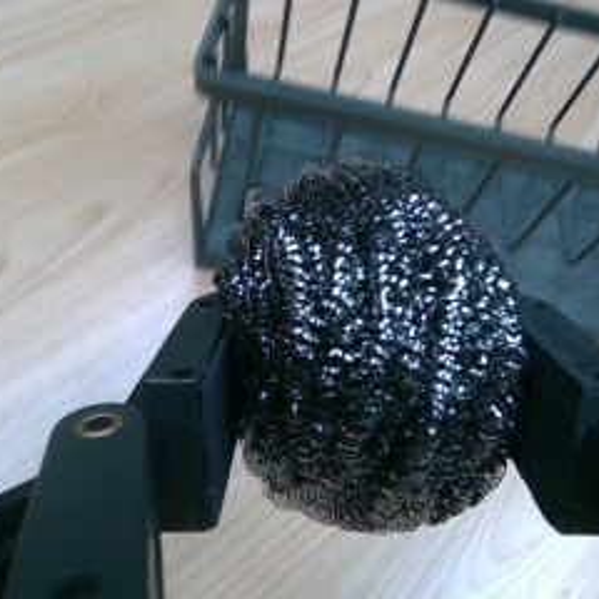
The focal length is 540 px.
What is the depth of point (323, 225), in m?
0.081
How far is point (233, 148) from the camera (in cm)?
26.4
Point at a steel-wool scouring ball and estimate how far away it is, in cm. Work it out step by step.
Location: (365, 285)
Edges: (236, 365), (517, 320)
Size in pixels = √((517 − 236)² + (365 − 320)²) = 285 px
Physical size ≈ 4.3 cm
Depth = focal length × physical size ÷ size in pixels = 540 × 4.3 ÷ 285 = 8.1 cm
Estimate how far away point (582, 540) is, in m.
0.218
